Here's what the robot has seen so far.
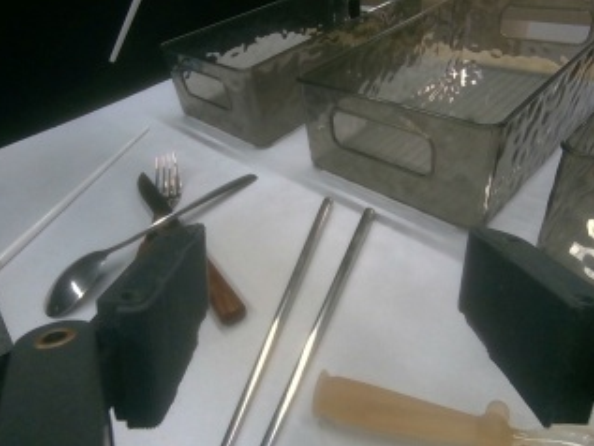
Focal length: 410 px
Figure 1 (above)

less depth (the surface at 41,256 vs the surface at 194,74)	The surface at 41,256
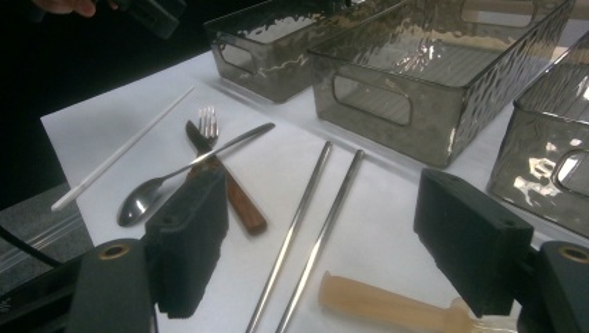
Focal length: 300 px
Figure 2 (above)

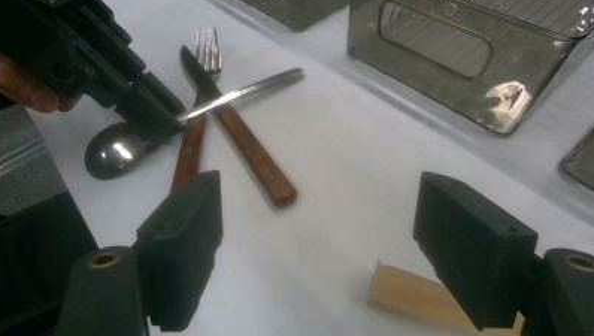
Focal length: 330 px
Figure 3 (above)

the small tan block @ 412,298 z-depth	15.5 cm
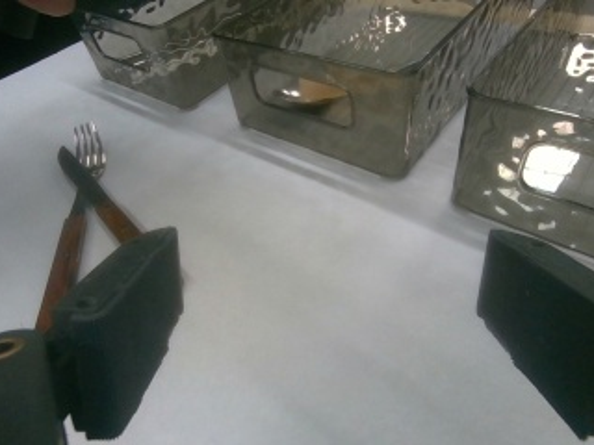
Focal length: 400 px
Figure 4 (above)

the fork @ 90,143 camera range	33.8 cm
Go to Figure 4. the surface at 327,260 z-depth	23.3 cm
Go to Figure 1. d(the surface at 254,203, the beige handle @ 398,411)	19.4 cm
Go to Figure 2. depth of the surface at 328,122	33.0 cm
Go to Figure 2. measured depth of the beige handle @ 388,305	16.5 cm
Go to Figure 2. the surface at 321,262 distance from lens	20.7 cm
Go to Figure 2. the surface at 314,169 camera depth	27.4 cm
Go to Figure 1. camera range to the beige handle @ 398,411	17.0 cm
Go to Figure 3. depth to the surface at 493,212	7.5 cm
